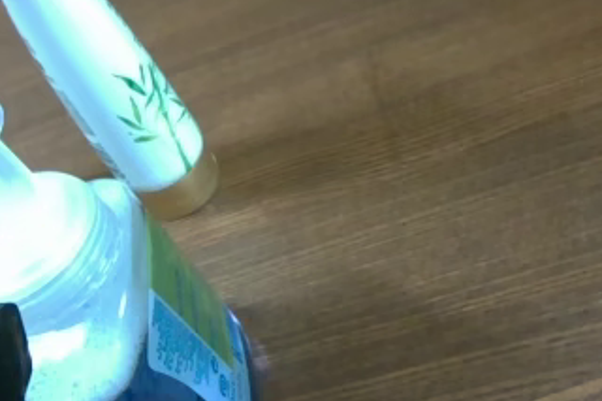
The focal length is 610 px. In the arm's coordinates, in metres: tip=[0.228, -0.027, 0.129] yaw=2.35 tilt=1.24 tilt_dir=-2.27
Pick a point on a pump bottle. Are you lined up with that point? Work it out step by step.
Pump bottle: at (117, 322)
Where the gripper would land if it went straight down: below the picture
Offset right in the picture ≈ -0.067 m
Offset up in the picture ≈ 0.029 m
Picture right, in the arm's axes = (cos(yaw), sin(yaw)) = (cos(2.35), sin(2.35)) = (-0.703, 0.711)
Picture up, in the arm's axes = (-sin(yaw), cos(yaw)) = (-0.711, -0.703)
Move = offset right * picture right + offset up * picture up = -0.067 * (-0.703, 0.711) + 0.029 * (-0.711, -0.703) = (0.026, -0.068) m
Goal = tip + move = (0.228, -0.027) + (0.026, -0.068) = (0.254, -0.095) m
Length of the move = sqrt(0.026^2 + (-0.068)^2) = 0.073 m
Lined up (within 0.02 m)? 0.073 >= 0.02, so no
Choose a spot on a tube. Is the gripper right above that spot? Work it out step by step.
Tube: at (72, 40)
Where the gripper would land if it went straight down: below the picture
Offset right in the picture ≈ -0.118 m
Offset up in the picture ≈ 0.151 m
Picture right, in the arm's axes = (cos(yaw), sin(yaw)) = (cos(2.35), sin(2.35)) = (-0.703, 0.711)
Picture up, in the arm's axes = (-sin(yaw), cos(yaw)) = (-0.711, -0.703)
Move = offset right * picture right + offset up * picture up = -0.118 * (-0.703, 0.711) + 0.151 * (-0.711, -0.703) = (-0.024, -0.190) m
Goal = tip + move = (0.228, -0.027) + (-0.024, -0.190) = (0.204, -0.217) m
Length of the move = sqrt((-0.024)^2 + (-0.190)^2) = 0.192 m
Lined up (within 0.02 m)? 0.192 >= 0.02, so no
